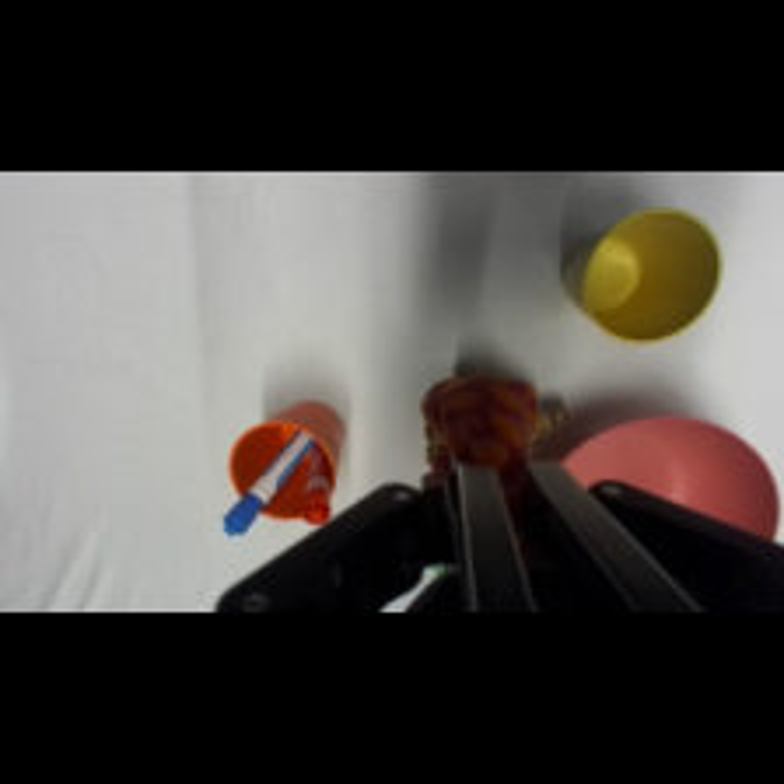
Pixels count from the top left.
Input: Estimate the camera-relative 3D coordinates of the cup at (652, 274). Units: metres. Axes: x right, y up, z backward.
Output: [0.188, 0.089, -0.306]
